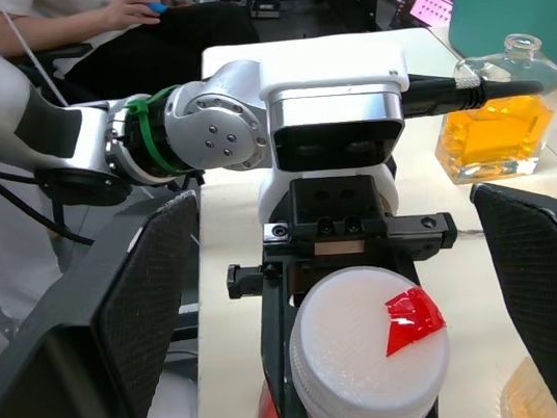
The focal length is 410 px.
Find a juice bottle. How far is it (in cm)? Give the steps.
Position in the image: (496, 141)
Edges: (466, 182), (531, 37)
Apparent size = √((531 - 466)² + (182 - 37)²) = 159 px
Actual size ≈ 14.6 cm
Distance from the camera = focal length · actual size / apparent size = 410 · 14.6 / 159 = 37.6 cm
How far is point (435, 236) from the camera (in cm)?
14.4
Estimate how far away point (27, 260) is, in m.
0.95
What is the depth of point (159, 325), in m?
0.07
